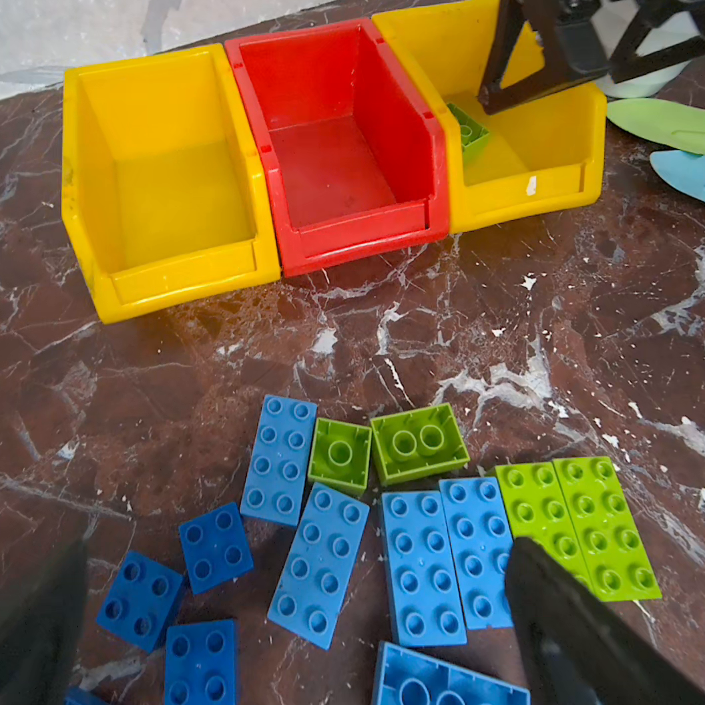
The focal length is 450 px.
Q: Is it true or false that the small green brick at 339,452 lies on the side of the long green brick at 619,569 opposite the right?
A: true
Q: If this photo were rotated 90 degrees clockwise, would the long green brick at 619,569 end up nearer the bottom or top?
A: bottom
